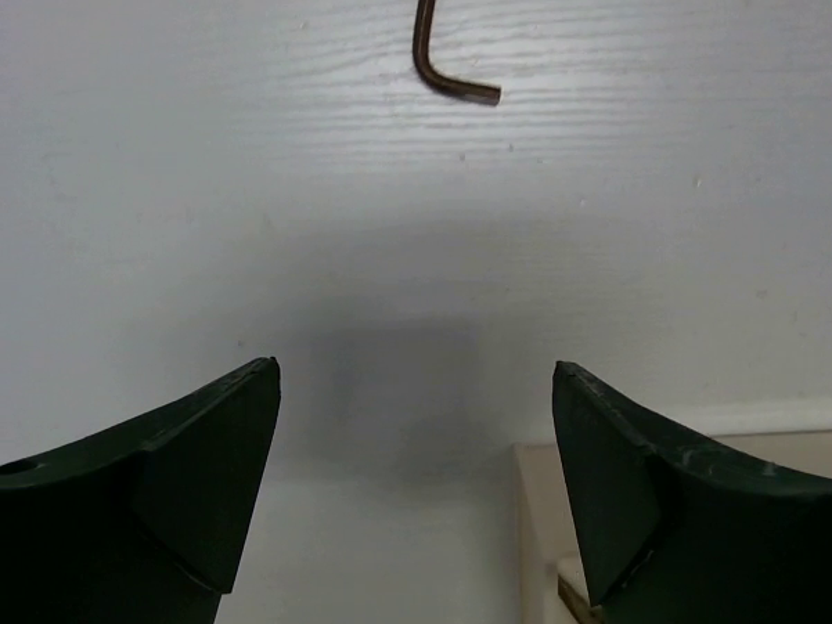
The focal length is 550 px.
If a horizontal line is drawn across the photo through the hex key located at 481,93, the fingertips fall below it.
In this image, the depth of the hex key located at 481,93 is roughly 19.8 centimeters.
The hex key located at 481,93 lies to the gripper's right.
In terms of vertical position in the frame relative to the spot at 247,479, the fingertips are further up.
